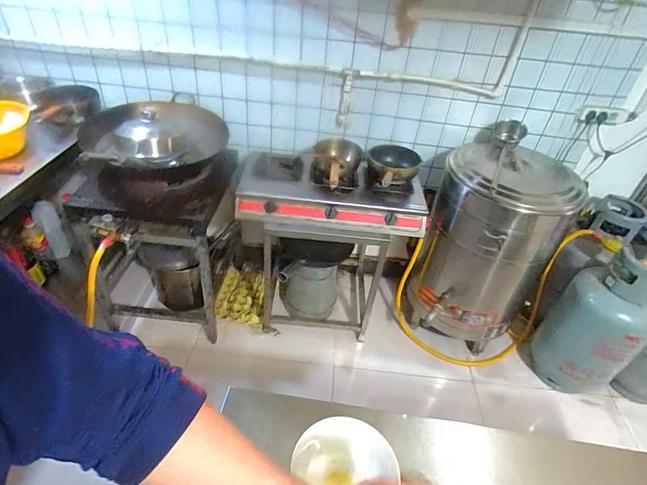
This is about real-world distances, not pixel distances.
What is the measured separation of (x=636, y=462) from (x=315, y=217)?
42.51 inches

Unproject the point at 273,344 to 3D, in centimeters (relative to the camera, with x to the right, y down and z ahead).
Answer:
(-23.3, 48.0, 184.7)

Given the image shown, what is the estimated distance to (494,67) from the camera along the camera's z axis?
4.880 feet

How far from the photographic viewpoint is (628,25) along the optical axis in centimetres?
137.3

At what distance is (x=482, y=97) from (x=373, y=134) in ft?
1.482

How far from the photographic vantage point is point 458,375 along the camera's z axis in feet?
5.771

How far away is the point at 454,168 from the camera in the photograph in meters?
1.503

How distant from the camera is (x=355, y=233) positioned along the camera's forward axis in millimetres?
1465

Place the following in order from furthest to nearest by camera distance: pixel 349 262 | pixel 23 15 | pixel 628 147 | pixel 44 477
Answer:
pixel 349 262, pixel 628 147, pixel 23 15, pixel 44 477

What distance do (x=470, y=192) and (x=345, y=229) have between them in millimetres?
463

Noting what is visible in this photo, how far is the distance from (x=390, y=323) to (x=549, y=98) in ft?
3.882

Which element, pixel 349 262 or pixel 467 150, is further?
pixel 349 262

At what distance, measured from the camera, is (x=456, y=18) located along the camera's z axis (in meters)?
1.384

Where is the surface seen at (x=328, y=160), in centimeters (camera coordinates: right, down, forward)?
(1.9, -30.6, 147.6)

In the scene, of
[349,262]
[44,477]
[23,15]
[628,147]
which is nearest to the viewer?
[44,477]

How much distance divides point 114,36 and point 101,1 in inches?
4.45

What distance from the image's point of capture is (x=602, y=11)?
4.460ft

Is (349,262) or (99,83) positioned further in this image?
(349,262)

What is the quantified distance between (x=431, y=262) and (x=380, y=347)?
0.469 metres

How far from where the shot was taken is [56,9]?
1.415 meters

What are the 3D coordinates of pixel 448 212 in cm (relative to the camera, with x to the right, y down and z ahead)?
(49.9, -11.8, 157.2)

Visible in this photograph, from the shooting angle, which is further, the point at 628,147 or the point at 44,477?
the point at 628,147

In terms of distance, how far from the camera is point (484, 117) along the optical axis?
1.618m
